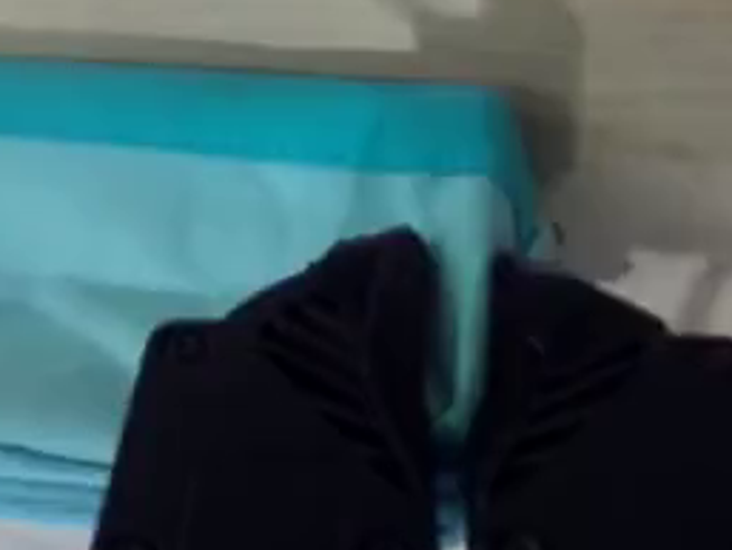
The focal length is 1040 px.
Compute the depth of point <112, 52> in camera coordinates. Relative to the camera, point <112, 52> sits at a depth of 256 millimetres.
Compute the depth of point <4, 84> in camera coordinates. Relative to the camera, point <4, 84> sits at a depth of 244 millimetres.
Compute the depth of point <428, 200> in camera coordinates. Relative to the camera, point <428, 200> sits at a depth of 209 millimetres.
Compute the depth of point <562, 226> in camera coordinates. Relative to the camera, point <562, 226> sits at a depth of 250 millimetres.
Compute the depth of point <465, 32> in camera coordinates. Relative to the camera, point <465, 32> sits at a depth of 227 millimetres.
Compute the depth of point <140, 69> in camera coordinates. Relative to the camera, point <140, 69> sits at a depth of 246 millimetres.
